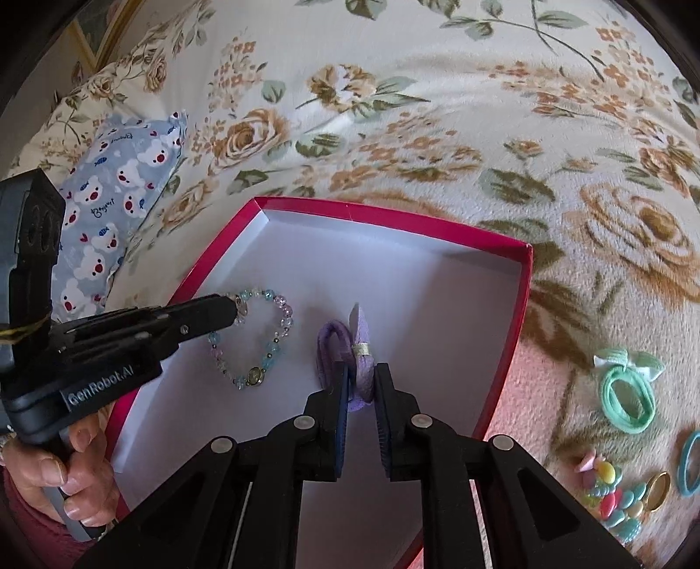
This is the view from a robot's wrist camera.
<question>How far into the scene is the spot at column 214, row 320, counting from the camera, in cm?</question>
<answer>14 cm.</answer>
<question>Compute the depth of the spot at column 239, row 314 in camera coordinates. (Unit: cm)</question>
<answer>18 cm.</answer>
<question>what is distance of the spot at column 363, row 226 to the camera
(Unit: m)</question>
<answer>0.17 m.</answer>
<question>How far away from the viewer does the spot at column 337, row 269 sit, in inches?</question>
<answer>7 in.</answer>
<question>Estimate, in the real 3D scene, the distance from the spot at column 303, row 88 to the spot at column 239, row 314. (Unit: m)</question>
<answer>0.35 m.</answer>
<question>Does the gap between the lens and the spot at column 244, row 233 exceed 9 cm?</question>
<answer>Yep.</answer>
